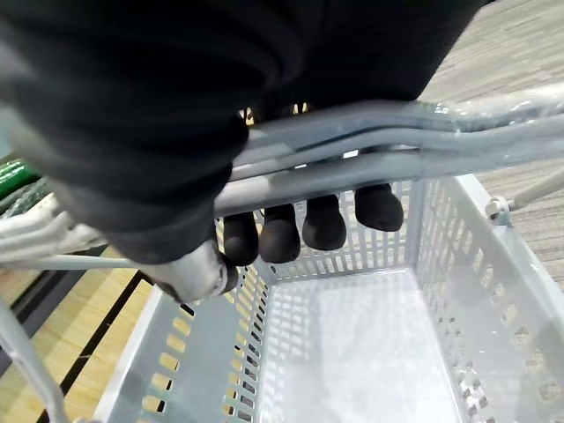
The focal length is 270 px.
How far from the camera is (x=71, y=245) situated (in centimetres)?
11.1

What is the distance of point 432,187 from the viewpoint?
275 mm

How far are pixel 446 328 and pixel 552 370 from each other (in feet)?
0.520

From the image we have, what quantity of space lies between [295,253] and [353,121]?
6.3 cm

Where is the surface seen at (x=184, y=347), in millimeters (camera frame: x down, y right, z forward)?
(113, -81, 240)

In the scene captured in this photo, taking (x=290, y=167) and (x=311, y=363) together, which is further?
(x=311, y=363)

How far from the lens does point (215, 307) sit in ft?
0.979

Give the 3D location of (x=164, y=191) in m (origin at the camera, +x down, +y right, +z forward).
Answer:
(-0.007, -0.025, 0.060)

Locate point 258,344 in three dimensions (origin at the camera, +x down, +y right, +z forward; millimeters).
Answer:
(171, -23, 374)

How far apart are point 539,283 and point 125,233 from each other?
0.666 feet

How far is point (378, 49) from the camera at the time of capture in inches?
2.46

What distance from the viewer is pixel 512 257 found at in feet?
0.534

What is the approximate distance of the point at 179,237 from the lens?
0.073 meters

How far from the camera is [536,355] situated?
151 mm

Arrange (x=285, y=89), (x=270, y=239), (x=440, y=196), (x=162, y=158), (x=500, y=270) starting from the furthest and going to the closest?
(x=440, y=196)
(x=500, y=270)
(x=270, y=239)
(x=285, y=89)
(x=162, y=158)

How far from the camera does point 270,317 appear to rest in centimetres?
40.4

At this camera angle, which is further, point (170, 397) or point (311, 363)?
point (311, 363)

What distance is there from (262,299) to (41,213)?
338 mm

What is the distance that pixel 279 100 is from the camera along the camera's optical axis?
0.267 feet

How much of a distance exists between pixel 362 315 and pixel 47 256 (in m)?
0.348

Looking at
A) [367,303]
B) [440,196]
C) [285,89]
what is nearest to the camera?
[285,89]
